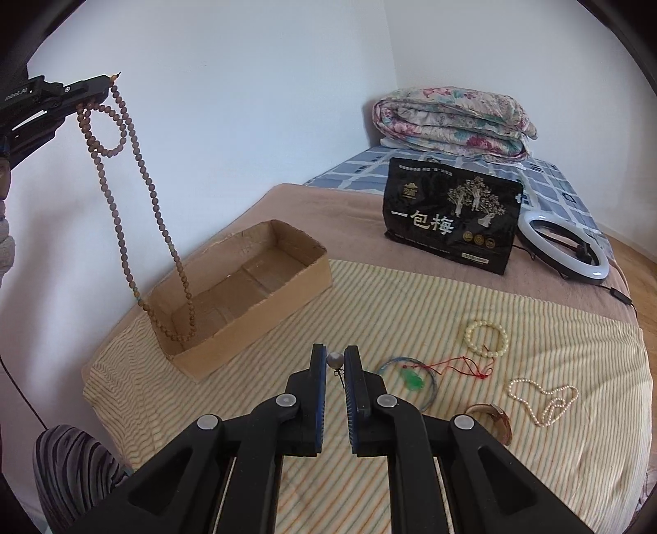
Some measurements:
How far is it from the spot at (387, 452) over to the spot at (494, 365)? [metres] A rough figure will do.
0.25
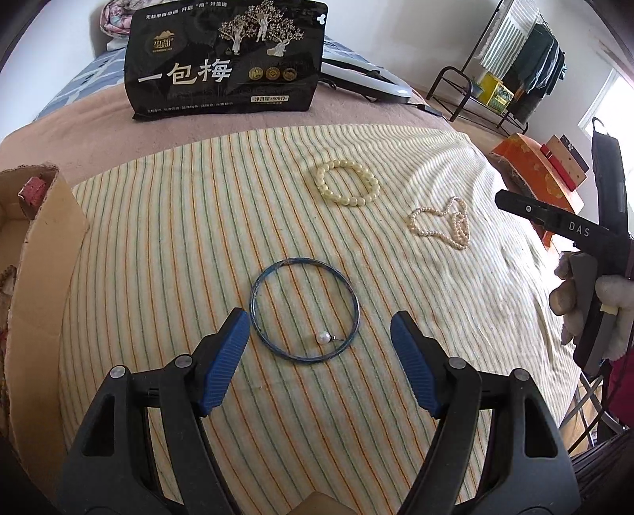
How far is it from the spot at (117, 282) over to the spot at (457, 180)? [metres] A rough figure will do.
0.38
